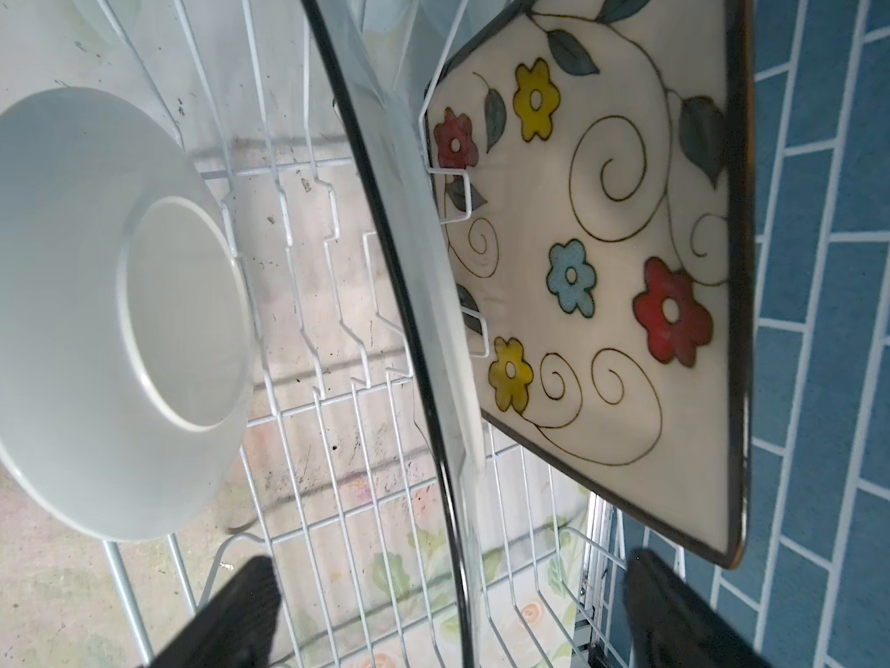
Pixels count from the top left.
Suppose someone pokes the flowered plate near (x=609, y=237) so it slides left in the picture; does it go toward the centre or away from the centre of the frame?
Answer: toward the centre
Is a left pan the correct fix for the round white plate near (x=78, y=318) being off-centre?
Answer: yes
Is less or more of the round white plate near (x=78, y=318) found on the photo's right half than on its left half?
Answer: less
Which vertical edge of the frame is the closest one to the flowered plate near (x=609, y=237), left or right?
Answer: right
